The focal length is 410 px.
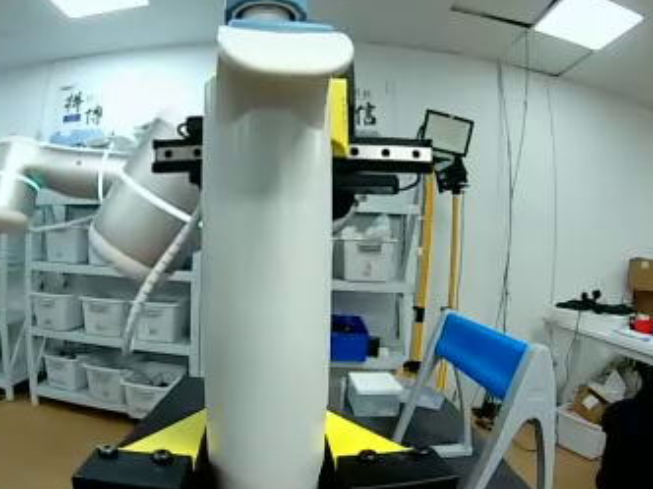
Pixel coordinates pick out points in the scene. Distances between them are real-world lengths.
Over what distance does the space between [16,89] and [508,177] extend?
402.2cm

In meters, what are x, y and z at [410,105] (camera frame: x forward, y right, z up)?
(2.799, 0.611, 0.987)

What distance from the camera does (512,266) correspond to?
9.227ft

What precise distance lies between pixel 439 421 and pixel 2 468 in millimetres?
1949

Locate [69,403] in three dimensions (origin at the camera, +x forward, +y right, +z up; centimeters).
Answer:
(220.7, -166.8, -105.3)

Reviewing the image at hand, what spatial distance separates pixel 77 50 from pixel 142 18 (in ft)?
2.517

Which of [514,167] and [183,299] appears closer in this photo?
[183,299]

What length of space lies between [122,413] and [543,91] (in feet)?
12.777

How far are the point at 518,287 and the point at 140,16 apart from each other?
10.647 ft

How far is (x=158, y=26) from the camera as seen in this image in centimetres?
245.8

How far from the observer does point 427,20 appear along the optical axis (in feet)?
7.922

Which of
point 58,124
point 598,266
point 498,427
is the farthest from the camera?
point 598,266

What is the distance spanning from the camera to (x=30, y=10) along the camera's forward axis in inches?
75.21

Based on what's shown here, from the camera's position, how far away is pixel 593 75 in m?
2.712

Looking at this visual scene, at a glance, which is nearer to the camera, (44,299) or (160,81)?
(44,299)

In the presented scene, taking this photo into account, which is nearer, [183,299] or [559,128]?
[183,299]

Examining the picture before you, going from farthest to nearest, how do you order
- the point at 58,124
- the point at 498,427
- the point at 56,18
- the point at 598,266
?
the point at 598,266 > the point at 58,124 > the point at 56,18 > the point at 498,427

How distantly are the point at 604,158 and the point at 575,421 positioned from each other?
2153mm

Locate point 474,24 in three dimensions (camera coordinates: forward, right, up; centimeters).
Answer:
(237.3, 103.4, 146.1)

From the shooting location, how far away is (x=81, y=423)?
6.503 feet

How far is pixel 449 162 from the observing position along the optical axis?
90.35 inches

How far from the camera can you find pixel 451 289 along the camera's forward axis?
238.0 cm

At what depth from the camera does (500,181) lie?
2819mm
